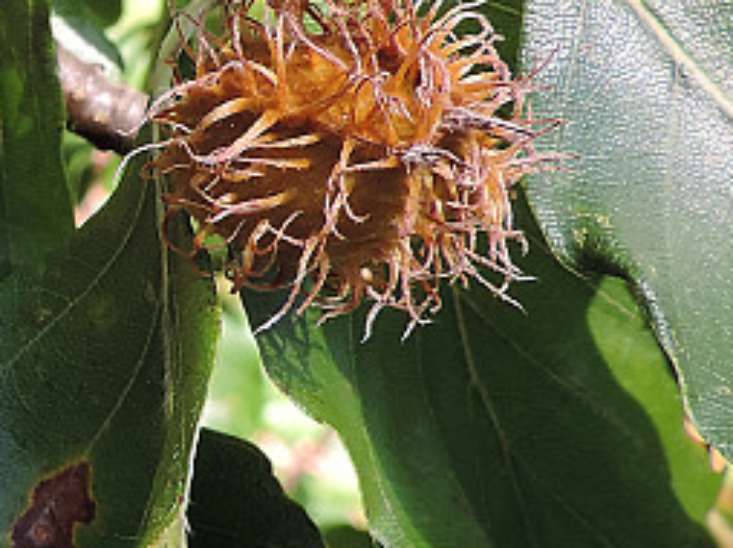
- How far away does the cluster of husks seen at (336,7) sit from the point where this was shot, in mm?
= 207
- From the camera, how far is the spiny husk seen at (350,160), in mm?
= 206
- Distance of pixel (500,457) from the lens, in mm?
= 245
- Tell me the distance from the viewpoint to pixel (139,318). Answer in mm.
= 223
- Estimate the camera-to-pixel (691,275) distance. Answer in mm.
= 214
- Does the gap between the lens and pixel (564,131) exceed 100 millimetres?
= yes
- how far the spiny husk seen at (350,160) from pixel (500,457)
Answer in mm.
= 50
